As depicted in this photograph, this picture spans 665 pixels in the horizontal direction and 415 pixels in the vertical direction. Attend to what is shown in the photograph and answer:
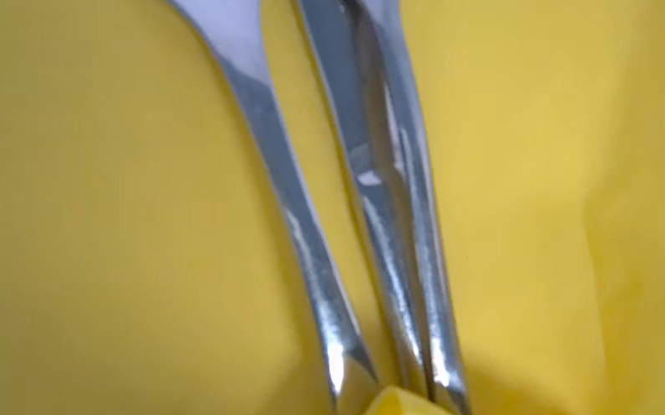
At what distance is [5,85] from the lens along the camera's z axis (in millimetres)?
72

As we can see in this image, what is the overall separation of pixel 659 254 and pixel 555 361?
2.8 cm

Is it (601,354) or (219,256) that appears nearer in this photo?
(219,256)

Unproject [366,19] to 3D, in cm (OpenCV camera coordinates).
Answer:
(0.6, -2.5, 8.7)

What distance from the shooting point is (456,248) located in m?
0.10

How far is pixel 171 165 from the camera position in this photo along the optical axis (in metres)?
0.08

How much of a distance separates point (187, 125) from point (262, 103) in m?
0.01

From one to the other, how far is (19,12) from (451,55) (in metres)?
0.06

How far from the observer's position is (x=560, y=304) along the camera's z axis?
10.7cm

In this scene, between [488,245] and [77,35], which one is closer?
[77,35]

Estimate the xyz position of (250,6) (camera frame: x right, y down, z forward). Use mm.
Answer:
(-10, -24, 81)

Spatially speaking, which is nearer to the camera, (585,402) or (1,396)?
(1,396)

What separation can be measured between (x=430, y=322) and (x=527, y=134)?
0.04 meters

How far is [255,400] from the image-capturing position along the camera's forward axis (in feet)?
0.29

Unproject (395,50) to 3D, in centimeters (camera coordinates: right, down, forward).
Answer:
(1.0, -2.1, 8.8)

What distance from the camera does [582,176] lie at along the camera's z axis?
0.349 feet

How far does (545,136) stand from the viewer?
4.08 inches

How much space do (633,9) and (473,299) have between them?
0.189 ft

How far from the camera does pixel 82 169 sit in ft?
0.25

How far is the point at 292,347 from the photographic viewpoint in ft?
0.30

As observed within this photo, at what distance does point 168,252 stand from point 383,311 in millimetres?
36
